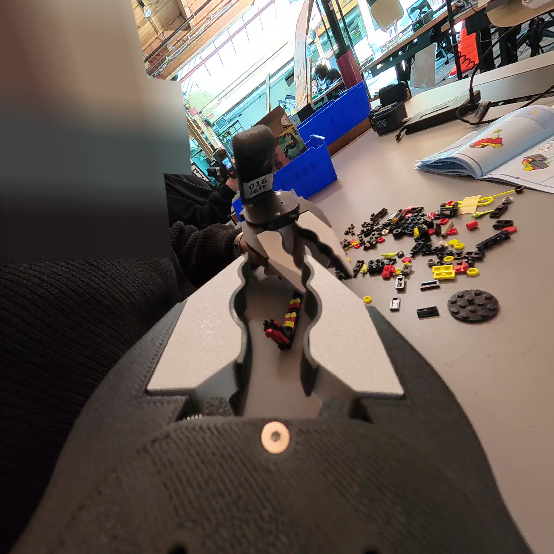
Input: Estimate depth: pixel (82, 327). In millimetres, please.
Output: 190
Input: Looking at this photo, is pixel (517, 31) farther from the camera than pixel (278, 286)? (yes/no)
Output: yes
Input: How much distance separates the camera from pixel (258, 551) (millimetres)?
Output: 37
